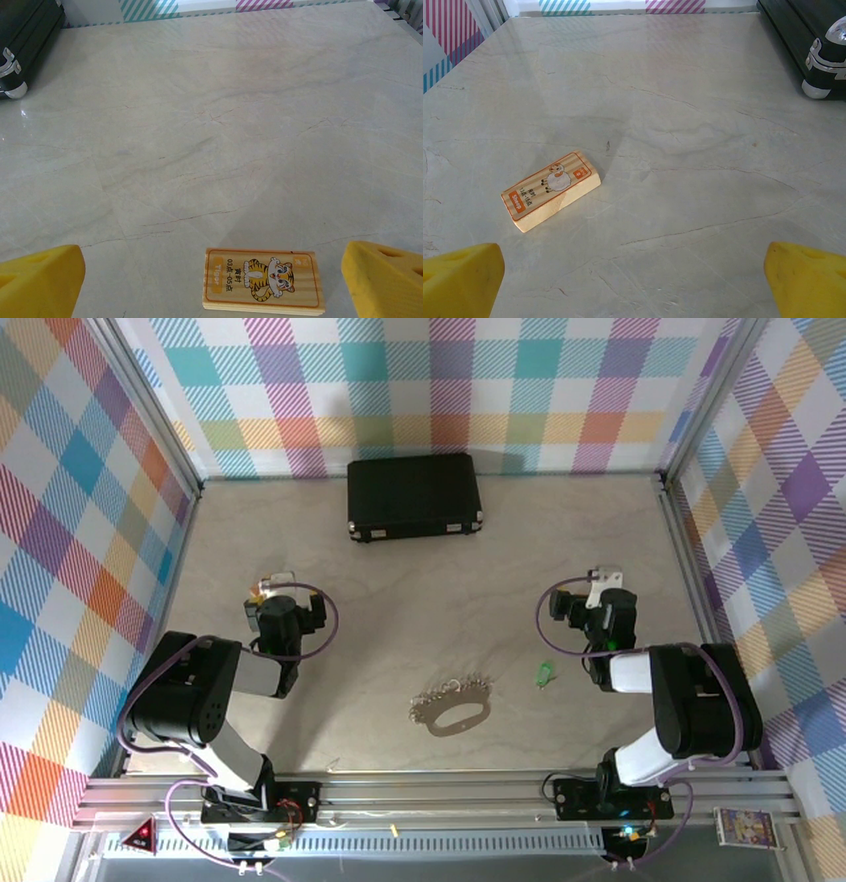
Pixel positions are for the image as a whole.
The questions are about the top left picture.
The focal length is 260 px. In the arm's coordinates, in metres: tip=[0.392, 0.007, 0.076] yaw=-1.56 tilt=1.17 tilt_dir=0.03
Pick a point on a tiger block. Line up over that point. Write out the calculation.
Tiger block: at (263, 278)
Going straight down, the gripper lands at: (217, 295)
Offset right in the image ≈ 0.024 m
Offset up in the image ≈ 0.008 m
Image right, in the arm's axes = (cos(yaw), sin(yaw)) = (cos(-1.56), sin(-1.56)) = (0.011, -1.000)
Image up, in the arm's axes = (-sin(yaw), cos(yaw)) = (1.000, 0.011)
Move = offset right × image right + offset up × image up = 0.024 × (0.011, -1.000) + 0.008 × (1.000, 0.011) = (0.008, -0.024) m
New position = tip + move = (0.392, 0.007) + (0.008, -0.024) = (0.400, -0.017) m
Length of the move = √(0.008² + (-0.024)²) = 0.025 m
Lined up before moving (within 0.02 m)? 0.025 ≥ 0.02, so no
